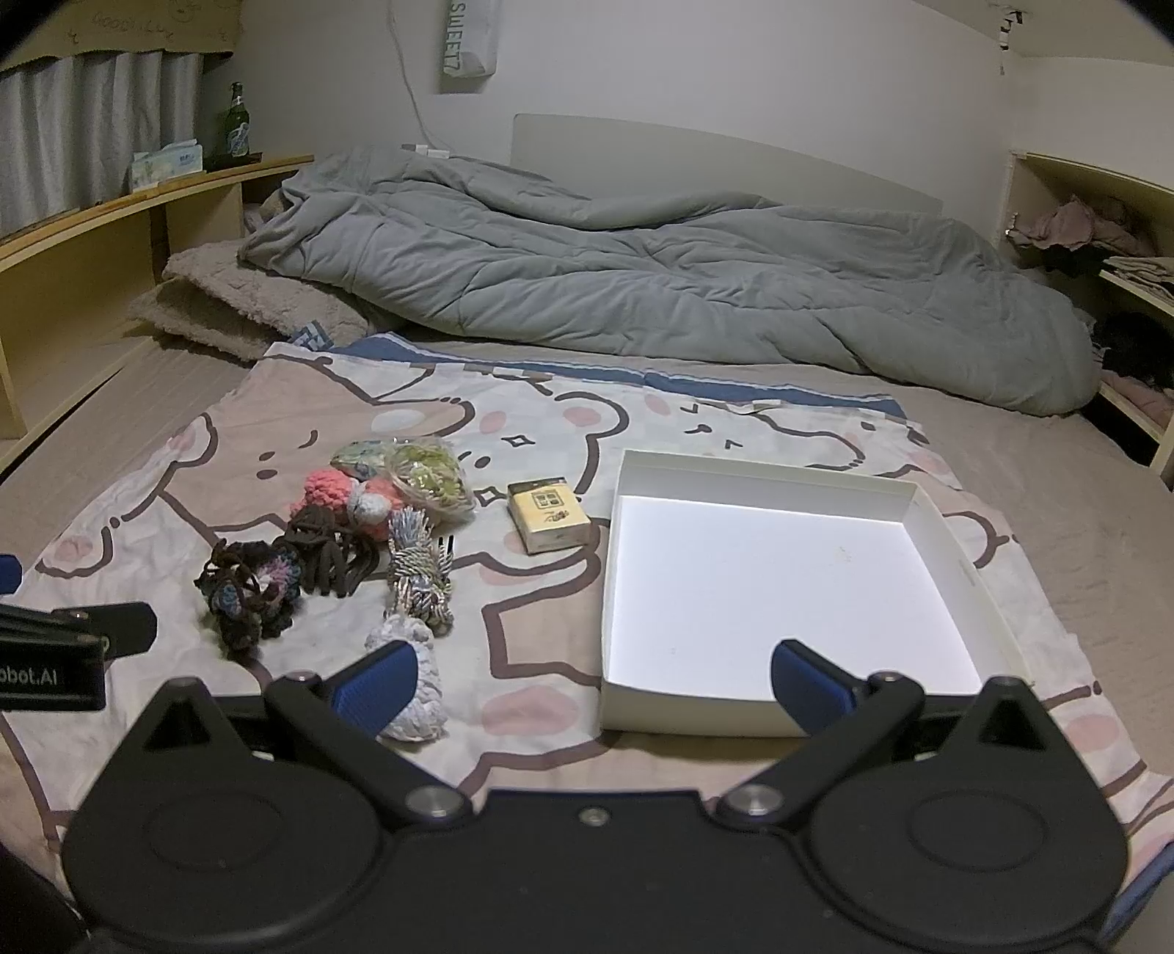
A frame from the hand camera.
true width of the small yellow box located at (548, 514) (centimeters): 6.0
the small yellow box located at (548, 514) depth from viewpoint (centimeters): 45.7
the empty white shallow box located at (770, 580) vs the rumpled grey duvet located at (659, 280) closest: empty white shallow box
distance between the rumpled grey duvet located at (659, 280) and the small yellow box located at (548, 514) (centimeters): 60.7
